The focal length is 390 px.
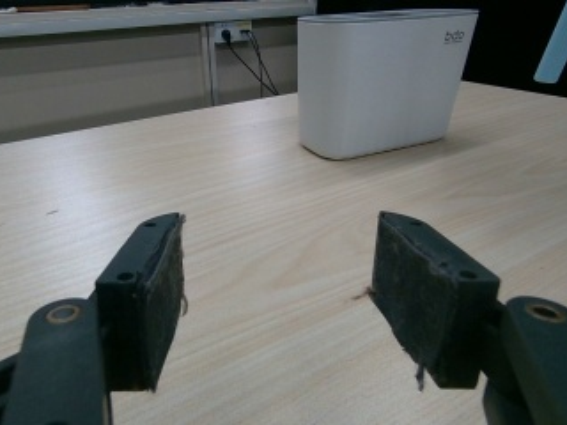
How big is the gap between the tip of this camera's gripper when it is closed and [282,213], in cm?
15.0

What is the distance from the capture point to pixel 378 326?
17.7 cm

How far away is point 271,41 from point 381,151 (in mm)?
1554

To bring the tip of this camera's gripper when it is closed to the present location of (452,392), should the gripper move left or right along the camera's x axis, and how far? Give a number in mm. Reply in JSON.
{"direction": "right", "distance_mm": 63}

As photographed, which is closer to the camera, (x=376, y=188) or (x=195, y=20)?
(x=376, y=188)

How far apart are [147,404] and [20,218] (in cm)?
18.7

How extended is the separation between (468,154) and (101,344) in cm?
36.5

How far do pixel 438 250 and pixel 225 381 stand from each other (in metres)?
0.104

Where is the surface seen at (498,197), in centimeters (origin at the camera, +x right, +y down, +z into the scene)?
(15.3, -1.1, 28.8)

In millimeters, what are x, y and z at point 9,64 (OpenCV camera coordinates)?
(-927, -502, 1217)

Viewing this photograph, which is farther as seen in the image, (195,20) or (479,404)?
(195,20)

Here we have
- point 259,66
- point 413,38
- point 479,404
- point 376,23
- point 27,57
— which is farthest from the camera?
point 259,66

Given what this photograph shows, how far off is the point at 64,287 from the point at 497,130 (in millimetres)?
423

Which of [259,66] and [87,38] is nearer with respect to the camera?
[87,38]

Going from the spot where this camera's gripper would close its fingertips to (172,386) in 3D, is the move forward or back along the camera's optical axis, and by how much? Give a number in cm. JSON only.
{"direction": "forward", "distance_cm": 3.3}

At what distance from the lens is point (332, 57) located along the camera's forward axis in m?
0.299

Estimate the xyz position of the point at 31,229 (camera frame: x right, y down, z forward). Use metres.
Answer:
(-0.168, 0.011, 0.241)

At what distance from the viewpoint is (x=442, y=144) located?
15.09 inches

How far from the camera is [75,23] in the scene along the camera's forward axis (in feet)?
4.112

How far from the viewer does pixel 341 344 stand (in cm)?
16.8

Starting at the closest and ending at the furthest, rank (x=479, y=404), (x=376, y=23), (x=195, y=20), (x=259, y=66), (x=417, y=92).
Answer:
(x=479, y=404) < (x=376, y=23) < (x=417, y=92) < (x=195, y=20) < (x=259, y=66)

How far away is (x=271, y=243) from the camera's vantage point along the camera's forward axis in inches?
9.16

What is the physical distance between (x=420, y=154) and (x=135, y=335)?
0.336m

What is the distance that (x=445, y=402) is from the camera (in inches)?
5.73

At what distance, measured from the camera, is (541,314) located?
2.67 inches

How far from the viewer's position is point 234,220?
0.255m

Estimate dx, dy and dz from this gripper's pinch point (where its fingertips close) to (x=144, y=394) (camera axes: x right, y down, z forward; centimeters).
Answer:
(-5.3, 6.3, 2.9)
